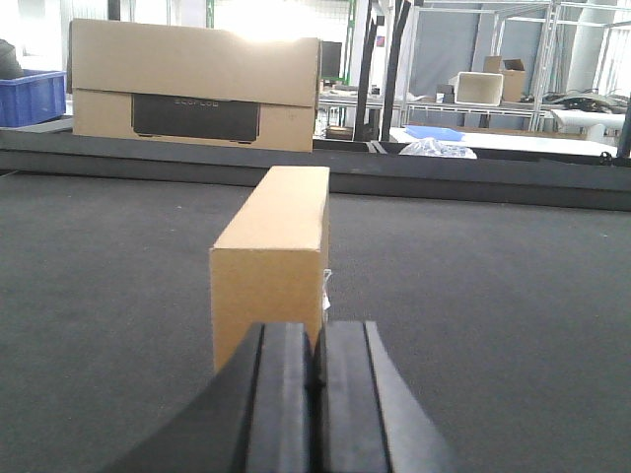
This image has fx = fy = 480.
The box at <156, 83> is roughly 0.21 m across.
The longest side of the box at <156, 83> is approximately 0.47 m.
